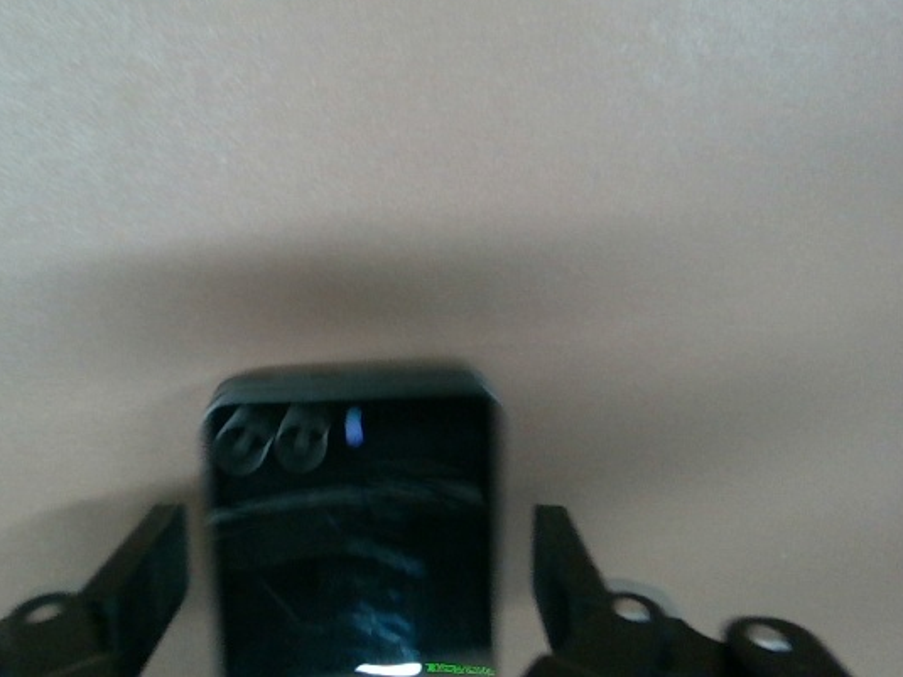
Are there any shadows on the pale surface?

Yes, there are.

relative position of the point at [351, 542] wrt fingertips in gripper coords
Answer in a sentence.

Seen from the gripper's frame, the fingertips reach the point at [351, 542] by moving 1 mm to the left, 1 mm down and 7 mm back.

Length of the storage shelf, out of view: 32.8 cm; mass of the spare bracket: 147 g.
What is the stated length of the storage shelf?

32.8 cm.

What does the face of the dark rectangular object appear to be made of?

It appears to be made of glass or glossy plastic.

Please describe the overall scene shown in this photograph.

A dark, glossy, rectangular object with rounded corners stands out against a plain, beige-pink surface, and its lower end is cut off by the bottom of the frame. Black gripper parts with round holes or fasteners are visible at the lower left and lower right. The image is somewhat blurry, and soft shadows fall across the surface.

